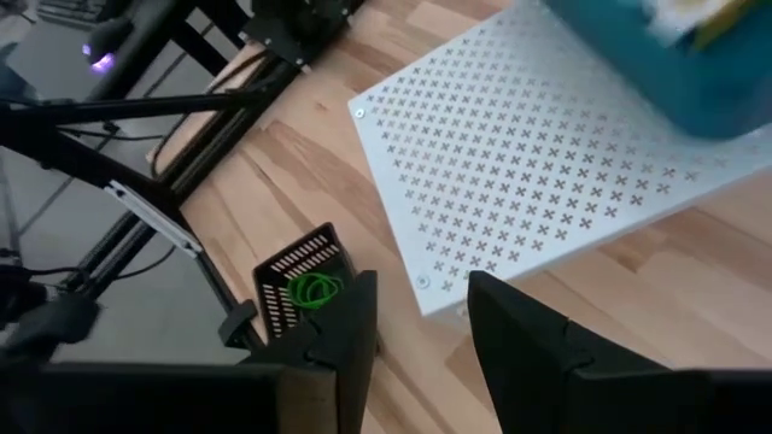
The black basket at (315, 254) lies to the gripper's left.
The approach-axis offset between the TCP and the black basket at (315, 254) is 33 centimetres.
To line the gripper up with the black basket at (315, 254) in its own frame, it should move 10 centimetres left and 15 centimetres down.
